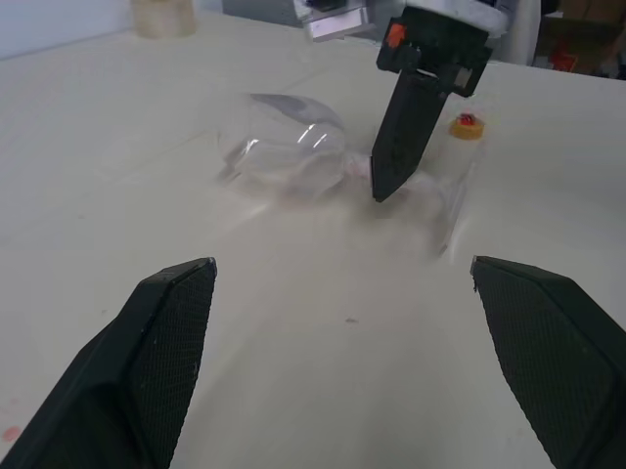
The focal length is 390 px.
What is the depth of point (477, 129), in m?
0.358
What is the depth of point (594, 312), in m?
0.067
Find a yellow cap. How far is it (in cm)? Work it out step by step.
Location: (466, 127)
Edges: (451, 124), (484, 128)
Size in pixels = sqrt((484 - 451)**2 + (128 - 124)**2) = 33 px
Physical size ~ 3.1 cm
Depth = focal length * physical size / size in pixels = 390 * 3.1 / 33 = 36.6 cm
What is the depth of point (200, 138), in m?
0.355
